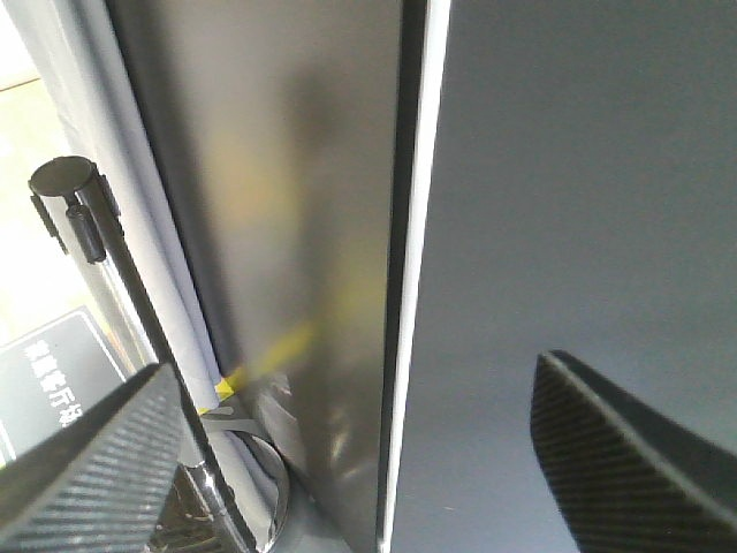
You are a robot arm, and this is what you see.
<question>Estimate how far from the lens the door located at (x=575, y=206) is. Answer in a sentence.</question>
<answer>The depth of the door located at (x=575, y=206) is 33.8 centimetres.</answer>
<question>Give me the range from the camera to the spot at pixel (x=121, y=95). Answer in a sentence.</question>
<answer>The z-distance from the camera to the spot at pixel (x=121, y=95) is 81.6 centimetres.</answer>
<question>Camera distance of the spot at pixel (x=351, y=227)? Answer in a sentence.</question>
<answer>Along the camera's viewing axis, the spot at pixel (x=351, y=227) is 49.2 centimetres out.</answer>
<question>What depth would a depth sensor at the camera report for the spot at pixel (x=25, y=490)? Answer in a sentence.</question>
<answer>The spot at pixel (x=25, y=490) has a depth from the camera of 7.2 centimetres.</answer>
